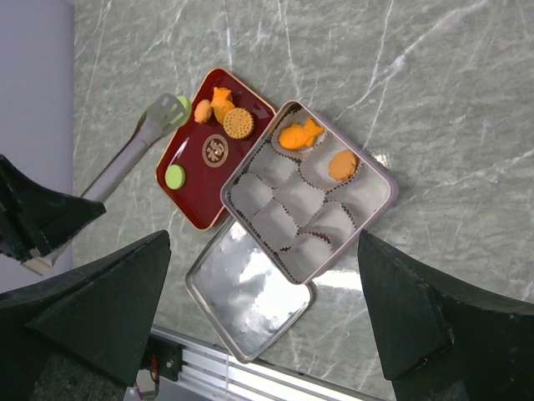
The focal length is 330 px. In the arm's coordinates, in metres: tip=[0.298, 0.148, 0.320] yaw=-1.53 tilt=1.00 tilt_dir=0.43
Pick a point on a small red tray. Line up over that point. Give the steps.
Small red tray: pixel (209, 154)
Where the gripper would land: (397, 215)
Error right in the image: about -0.303 m
Error up in the image: about 0.098 m
Image right, in the arm's axes = (cos(yaw), sin(yaw)) = (cos(-1.53), sin(-1.53)) = (0.041, -0.999)
Image up, in the arm's axes = (-sin(yaw), cos(yaw)) = (0.999, 0.041)
Move = error right * image right + error up * image up = -0.303 * (0.041, -0.999) + 0.098 * (0.999, 0.041) = (0.085, 0.307) m
Goal = tip + move = (0.298, 0.148) + (0.085, 0.307) = (0.383, 0.455) m
Length of the move = sqrt(0.085^2 + 0.307^2) = 0.319 m
Lined up before the move (within 0.02 m)? 0.319 >= 0.02, so no
